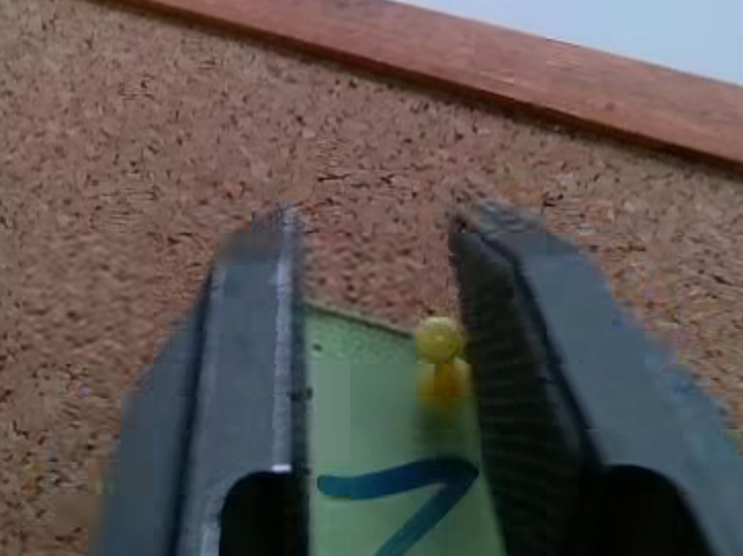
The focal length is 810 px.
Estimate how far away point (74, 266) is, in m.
0.12
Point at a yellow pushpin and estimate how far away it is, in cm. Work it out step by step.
Pixel: (445, 375)
Edge pixels: (438, 317), (446, 410)
Span in pixels = sqrt((446 - 438)**2 + (410 - 317)**2) = 93 px
True span ~ 1.2 cm
Depth = focal length * true span / span in pixels = 810 * 1.2 / 93 = 10.5 cm
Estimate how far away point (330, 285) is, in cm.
11.7
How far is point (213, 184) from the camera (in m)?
0.13
